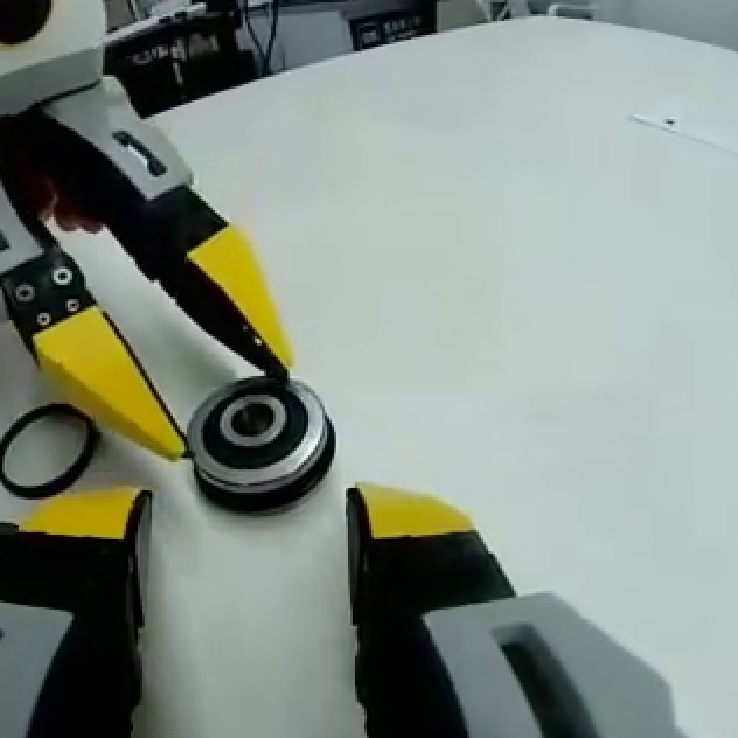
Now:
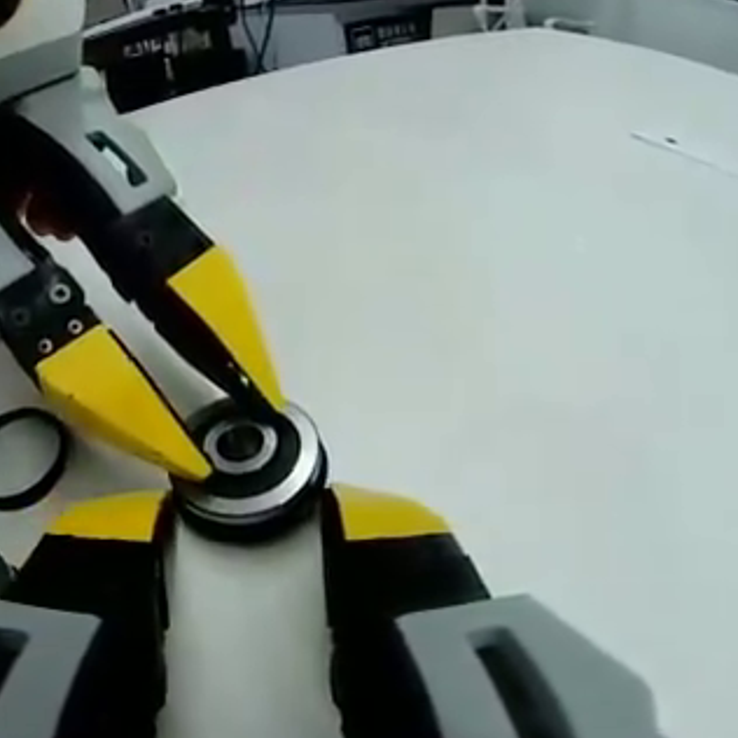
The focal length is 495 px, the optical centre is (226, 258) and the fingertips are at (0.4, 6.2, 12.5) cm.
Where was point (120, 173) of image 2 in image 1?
[142, 166]
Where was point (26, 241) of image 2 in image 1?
[39, 229]
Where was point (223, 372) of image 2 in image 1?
[239, 337]
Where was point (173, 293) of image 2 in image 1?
[193, 265]
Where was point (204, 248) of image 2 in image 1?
[220, 227]
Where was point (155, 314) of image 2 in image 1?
[175, 290]
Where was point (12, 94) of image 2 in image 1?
[42, 98]
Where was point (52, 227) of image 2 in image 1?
[81, 220]
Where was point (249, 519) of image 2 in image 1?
[259, 489]
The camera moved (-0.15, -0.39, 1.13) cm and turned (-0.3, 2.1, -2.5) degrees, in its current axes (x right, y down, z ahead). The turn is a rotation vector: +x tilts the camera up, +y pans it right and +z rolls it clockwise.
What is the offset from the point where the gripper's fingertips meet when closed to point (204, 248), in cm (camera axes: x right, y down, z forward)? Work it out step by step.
In image 1: (220, 227)
Lens distortion: too large to triangulate
Estimated depth ≈ 14.1 cm
Right of the camera = (x - centre x) × depth / focal length = (204 - 226) × 14.1 / 495 = -0.6 cm
Down from the camera = (y - centre y) × depth / focal length = (248 - 258) × 14.1 / 495 = -0.3 cm
Offset = (right, down, depth) - fingertips = (-0.6, -0.3, 14.1) - (0.4, 6.2, 12.5) = (-1.0, -6.5, 1.6) cm
Is that point where the fingertips would close? no
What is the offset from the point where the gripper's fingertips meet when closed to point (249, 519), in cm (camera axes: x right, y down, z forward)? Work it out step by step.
In image 1: (259, 489)
Lens distortion: too large to triangulate
Estimated depth ≈ 11.0 cm
Right of the camera ≈ 0.6 cm
Down from the camera ≈ 6.5 cm
Offset = (right, down, depth) - fingertips = (0.6, 6.5, 11.0) - (0.4, 6.2, 12.5) = (0.2, 0.3, -1.5) cm
Is that point where the fingertips would close? yes
